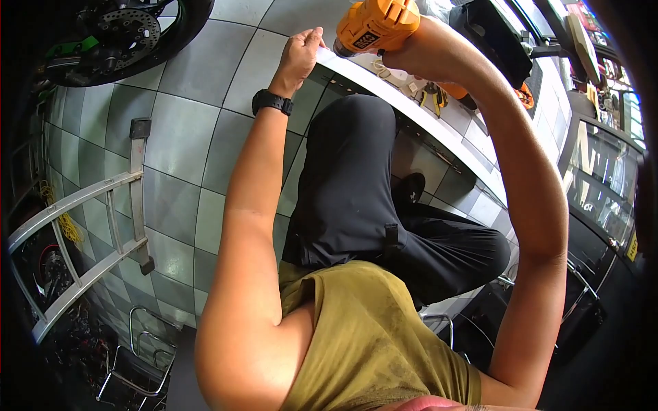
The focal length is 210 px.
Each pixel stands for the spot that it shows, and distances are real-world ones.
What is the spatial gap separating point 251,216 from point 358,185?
17.7cm

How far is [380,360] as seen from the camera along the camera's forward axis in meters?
0.15

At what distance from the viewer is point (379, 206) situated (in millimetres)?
376

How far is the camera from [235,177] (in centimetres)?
30.7

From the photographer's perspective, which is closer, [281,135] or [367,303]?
[367,303]

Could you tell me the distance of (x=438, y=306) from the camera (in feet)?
4.64

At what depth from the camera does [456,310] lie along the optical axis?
149.9 centimetres

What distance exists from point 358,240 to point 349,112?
9.03 inches

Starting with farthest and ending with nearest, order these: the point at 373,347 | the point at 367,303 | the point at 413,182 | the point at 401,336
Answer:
the point at 413,182 → the point at 367,303 → the point at 401,336 → the point at 373,347

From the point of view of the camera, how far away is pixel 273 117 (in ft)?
1.02

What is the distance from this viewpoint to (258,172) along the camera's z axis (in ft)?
1.01

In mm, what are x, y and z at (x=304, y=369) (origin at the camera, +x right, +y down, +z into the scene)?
(-22, 143, 139)

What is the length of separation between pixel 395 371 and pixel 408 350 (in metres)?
0.05

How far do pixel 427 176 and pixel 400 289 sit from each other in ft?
1.93

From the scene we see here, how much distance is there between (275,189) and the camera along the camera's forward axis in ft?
1.12

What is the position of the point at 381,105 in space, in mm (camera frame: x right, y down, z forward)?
(90, -172, 334)

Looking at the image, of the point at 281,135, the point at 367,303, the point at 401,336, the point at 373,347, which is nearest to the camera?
the point at 373,347

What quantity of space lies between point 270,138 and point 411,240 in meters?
0.34

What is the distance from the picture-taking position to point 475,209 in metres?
0.95

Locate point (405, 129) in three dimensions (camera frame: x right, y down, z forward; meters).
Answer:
(0.274, -0.272, 0.701)

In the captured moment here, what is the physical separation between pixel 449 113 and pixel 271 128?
0.71m

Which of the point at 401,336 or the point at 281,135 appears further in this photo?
the point at 281,135
